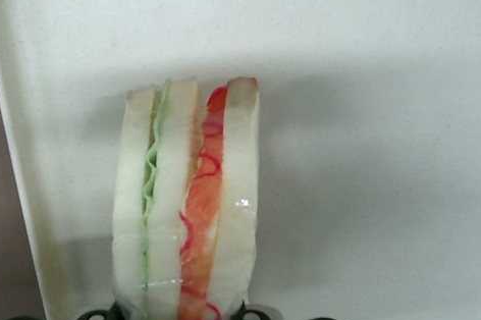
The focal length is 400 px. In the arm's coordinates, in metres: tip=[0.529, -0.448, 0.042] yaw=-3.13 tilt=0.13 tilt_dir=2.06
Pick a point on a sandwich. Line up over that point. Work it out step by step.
Sandwich: pixel (185, 236)
Spot straight below the gripper: (187, 286)
Offset right in the picture ≈ 0.000 m
Offset up in the picture ≈ 0.040 m
Picture right, in the arm's axes = (cos(yaw), sin(yaw)) = (cos(-3.13), sin(-3.13)) = (-1.000, -0.012)
Picture up, in the arm's axes = (-sin(yaw), cos(yaw)) = (0.012, -1.000)
Move = offset right · picture right + offset up · picture up = 0.000 · (-1.000, -0.012) + 0.040 · (0.012, -1.000) = (0.000, -0.040) m
New position = tip + move = (0.529, -0.448) + (0.000, -0.040) = (0.529, -0.488) m
Distance to move = √(0.000² + (-0.040)²) = 0.040 m
Lined up before the move (within 0.02 m)? 0.040 ≥ 0.02, so no
